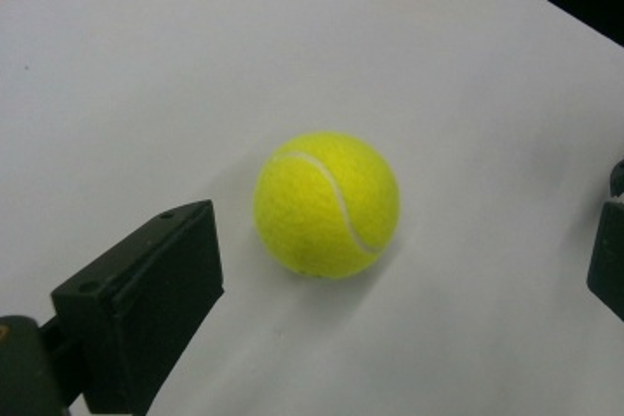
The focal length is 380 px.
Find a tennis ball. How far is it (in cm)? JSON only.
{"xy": [328, 205], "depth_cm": 14.4}
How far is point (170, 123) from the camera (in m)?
0.211
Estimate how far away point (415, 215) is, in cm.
22.5
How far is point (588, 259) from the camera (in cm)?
24.2
